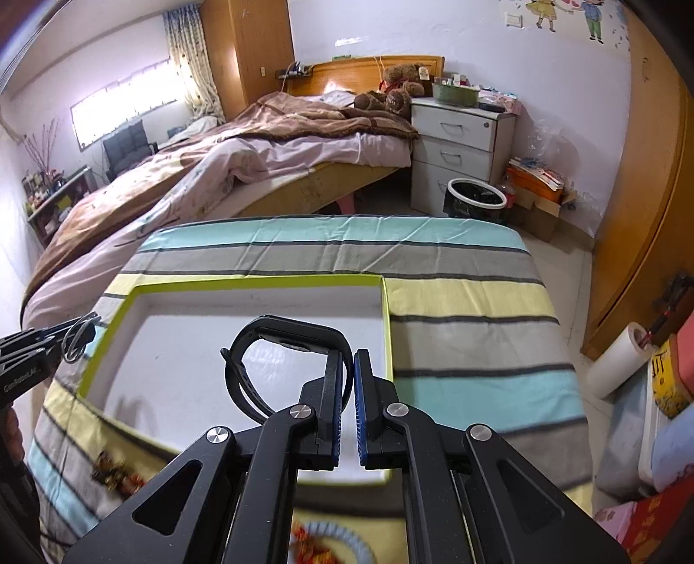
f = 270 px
* **Euclidean the white tray near (182, 347)–point (181, 159):** 124 centimetres
* **distance point (406, 93) to point (454, 172):** 43 centimetres
* **range to the white tray near (182, 347):** 21 centimetres
* **point (454, 172) observed depth:** 103 centimetres
* **nearer item, point (457, 133) vs point (303, 232):** point (303, 232)
